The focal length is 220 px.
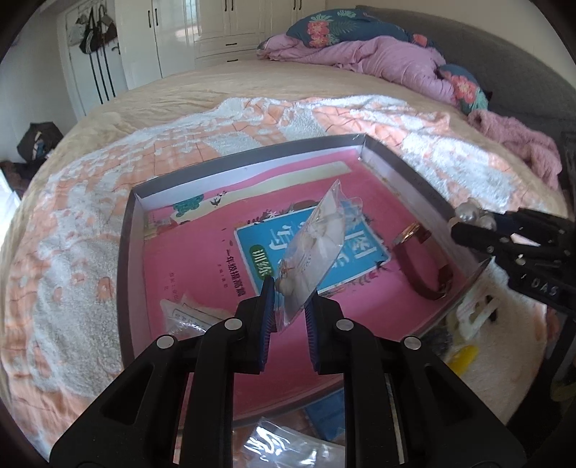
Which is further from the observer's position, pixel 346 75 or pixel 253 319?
pixel 346 75

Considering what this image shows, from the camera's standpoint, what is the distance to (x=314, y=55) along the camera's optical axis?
1.014m

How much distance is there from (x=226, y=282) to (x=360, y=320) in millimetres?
108

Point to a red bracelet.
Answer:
[421, 262]

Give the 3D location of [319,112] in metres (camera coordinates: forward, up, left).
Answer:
(0.335, 0.198, -0.054)

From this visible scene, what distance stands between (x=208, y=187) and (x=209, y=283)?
0.383 ft

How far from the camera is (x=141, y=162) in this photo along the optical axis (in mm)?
296

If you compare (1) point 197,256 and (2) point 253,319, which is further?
(1) point 197,256

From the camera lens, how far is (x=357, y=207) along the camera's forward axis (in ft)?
0.744

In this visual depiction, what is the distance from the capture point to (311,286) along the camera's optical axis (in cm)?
9.3

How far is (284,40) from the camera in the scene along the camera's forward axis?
978mm

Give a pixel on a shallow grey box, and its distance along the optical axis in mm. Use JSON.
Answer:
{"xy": [124, 252], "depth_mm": 149}

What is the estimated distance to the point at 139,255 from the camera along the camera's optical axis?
17.3 centimetres

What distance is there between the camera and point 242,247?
0.617 feet

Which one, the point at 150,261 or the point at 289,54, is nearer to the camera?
the point at 150,261

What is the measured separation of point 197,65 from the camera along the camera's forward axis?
5.748 ft

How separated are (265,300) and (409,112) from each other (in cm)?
60.0

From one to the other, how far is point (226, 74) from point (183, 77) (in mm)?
304

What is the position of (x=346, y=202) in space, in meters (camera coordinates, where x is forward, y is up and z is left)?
(0.231, 0.029, -0.063)
